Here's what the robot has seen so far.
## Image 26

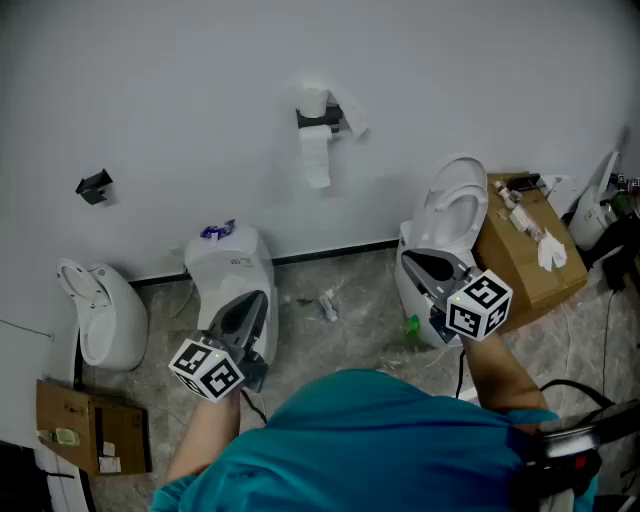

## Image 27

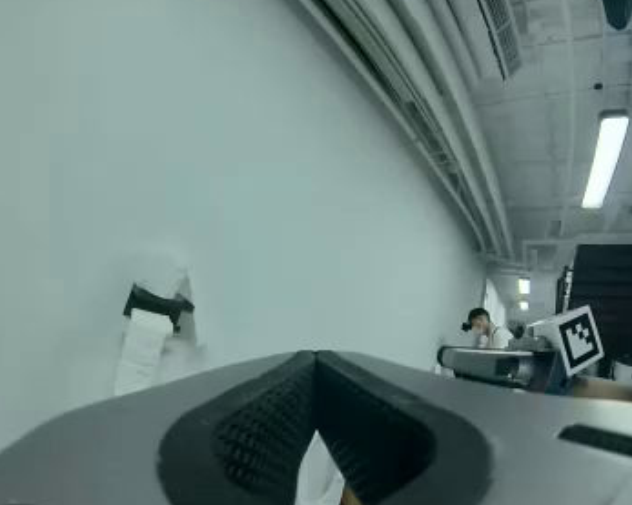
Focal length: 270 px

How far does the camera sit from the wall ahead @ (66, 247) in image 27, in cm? about 57.5 cm
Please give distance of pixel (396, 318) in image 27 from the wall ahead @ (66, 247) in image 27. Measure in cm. about 181.0 cm
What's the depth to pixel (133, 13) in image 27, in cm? about 58.5 cm
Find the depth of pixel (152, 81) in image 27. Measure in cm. about 67.8 cm
